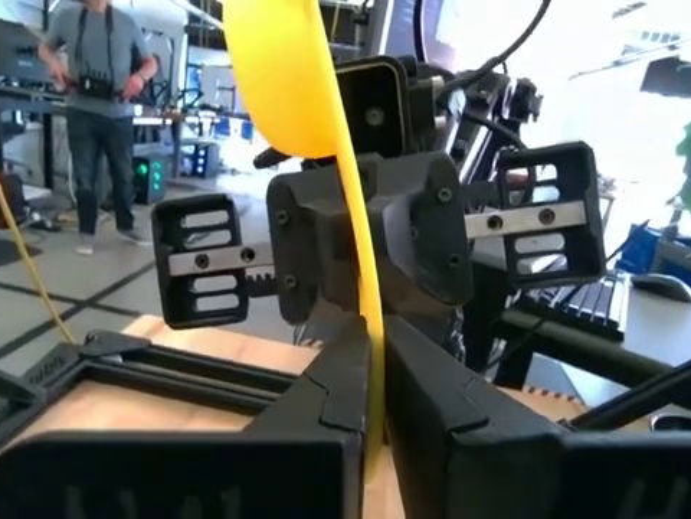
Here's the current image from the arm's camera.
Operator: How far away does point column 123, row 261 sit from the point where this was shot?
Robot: Point column 123, row 261 is at a depth of 320.7cm.
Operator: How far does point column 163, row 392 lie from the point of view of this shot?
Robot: From the viewpoint of this photo, point column 163, row 392 is 50.1cm away.
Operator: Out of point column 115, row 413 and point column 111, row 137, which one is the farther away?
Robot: When point column 115, row 413 and point column 111, row 137 are compared by camera distance, the farther is point column 111, row 137.
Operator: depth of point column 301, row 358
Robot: In this image, the depth of point column 301, row 358 is roughly 62.5cm.
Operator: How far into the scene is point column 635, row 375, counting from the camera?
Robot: The distance between the lens and point column 635, row 375 is 65.6cm.
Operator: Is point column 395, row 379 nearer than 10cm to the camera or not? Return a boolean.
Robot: True
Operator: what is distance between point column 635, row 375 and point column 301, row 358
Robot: The distance from point column 635, row 375 to point column 301, row 358 is 46.5cm.
